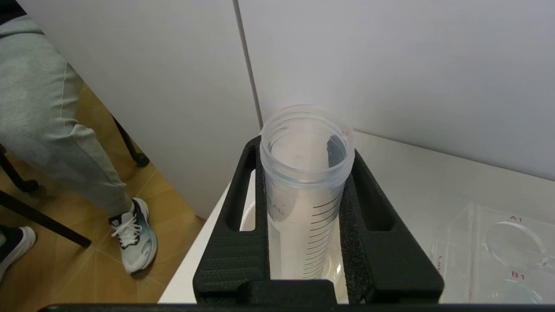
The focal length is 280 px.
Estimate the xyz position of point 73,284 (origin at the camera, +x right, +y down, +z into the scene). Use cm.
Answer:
(-75.3, 48.9, 103.4)

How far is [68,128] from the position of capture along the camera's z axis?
0.745 metres

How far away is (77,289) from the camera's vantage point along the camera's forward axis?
102.2cm

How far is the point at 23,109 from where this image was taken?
0.689 metres

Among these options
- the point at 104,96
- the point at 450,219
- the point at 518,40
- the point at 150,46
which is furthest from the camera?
the point at 104,96

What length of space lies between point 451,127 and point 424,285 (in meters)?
0.260

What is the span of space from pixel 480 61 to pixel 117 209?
108.3cm

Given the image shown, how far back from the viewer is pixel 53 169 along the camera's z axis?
0.756 m

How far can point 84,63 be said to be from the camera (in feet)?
1.724

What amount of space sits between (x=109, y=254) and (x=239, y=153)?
2.950ft

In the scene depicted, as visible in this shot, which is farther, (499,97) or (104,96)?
(104,96)

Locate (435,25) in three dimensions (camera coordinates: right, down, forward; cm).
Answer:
(12.2, -9.7, 20.9)

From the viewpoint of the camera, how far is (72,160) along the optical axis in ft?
2.514

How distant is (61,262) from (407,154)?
1335 mm

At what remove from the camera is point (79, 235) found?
106.8 cm

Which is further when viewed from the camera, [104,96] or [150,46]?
[104,96]

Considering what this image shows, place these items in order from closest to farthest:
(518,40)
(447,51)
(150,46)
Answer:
(518,40) → (447,51) → (150,46)

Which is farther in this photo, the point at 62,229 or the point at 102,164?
the point at 62,229

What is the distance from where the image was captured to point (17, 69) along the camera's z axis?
2.420 feet

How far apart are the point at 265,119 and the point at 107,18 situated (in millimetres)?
258

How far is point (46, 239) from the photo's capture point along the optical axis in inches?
45.79

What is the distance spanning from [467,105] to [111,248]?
1252mm

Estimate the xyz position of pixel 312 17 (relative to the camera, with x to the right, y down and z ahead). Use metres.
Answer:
(0.034, -0.120, 0.245)
